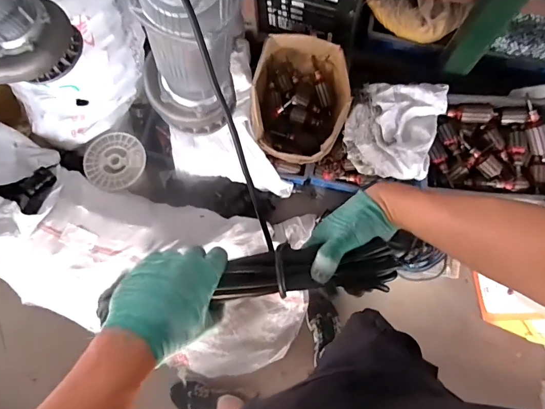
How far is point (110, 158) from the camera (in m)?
1.28
